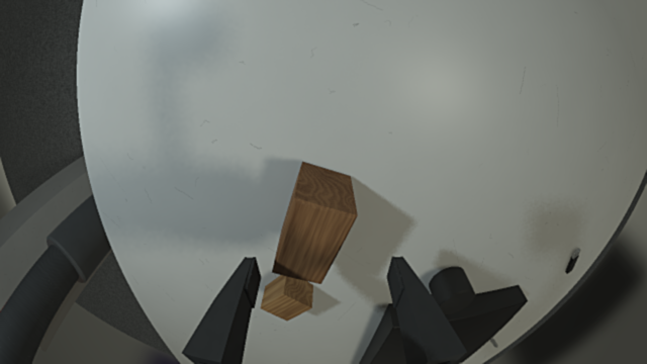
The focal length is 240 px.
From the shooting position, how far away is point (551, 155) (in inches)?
4.93

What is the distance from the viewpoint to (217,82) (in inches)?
4.39

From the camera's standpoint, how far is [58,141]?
1023mm

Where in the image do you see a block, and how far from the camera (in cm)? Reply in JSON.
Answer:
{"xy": [314, 223], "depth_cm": 10.4}

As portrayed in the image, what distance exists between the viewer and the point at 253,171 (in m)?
0.137

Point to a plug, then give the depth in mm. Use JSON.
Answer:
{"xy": [572, 261], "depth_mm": 184}

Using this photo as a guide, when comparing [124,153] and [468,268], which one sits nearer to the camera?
[124,153]

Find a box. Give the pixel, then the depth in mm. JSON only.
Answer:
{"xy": [464, 323], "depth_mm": 183}

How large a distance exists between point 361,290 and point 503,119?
170 mm

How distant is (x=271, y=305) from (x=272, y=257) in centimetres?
3.9

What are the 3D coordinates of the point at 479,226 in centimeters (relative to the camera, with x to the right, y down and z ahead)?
(12.0, 3.5, 15.6)

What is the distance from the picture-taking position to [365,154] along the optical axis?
131 millimetres

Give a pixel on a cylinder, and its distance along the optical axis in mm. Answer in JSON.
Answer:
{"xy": [452, 289], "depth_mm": 157}

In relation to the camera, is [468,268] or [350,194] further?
[468,268]

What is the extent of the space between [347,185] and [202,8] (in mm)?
123

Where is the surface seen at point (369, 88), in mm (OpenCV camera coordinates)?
(23, -47, 113)

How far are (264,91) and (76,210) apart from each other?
1.203 ft

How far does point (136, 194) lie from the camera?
0.483 ft

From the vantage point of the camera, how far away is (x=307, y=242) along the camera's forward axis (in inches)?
4.29

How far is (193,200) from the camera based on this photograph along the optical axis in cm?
14.8

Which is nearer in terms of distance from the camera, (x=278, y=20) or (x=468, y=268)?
(x=278, y=20)
